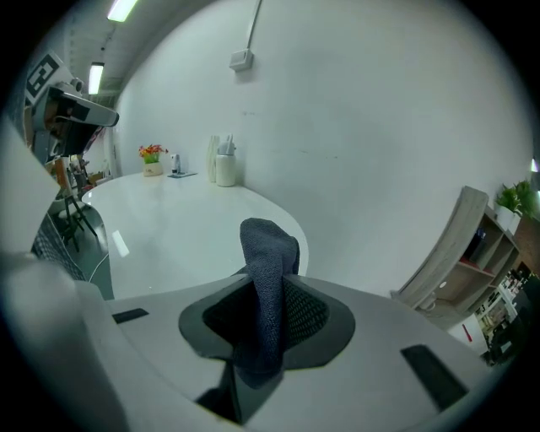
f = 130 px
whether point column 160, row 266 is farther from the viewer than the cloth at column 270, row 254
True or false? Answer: true
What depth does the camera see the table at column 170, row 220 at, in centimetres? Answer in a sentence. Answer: The camera is separated from the table at column 170, row 220 by 25.8 centimetres.
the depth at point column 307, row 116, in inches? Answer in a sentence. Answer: From the lens, point column 307, row 116 is about 14.9 inches away.
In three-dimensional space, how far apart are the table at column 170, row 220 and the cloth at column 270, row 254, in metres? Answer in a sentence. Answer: The direct distance between the table at column 170, row 220 and the cloth at column 270, row 254 works out to 0.282 metres.
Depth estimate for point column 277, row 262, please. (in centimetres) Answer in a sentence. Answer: Along the camera's viewing axis, point column 277, row 262 is 10.6 centimetres out.
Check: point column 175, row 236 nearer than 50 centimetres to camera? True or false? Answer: true
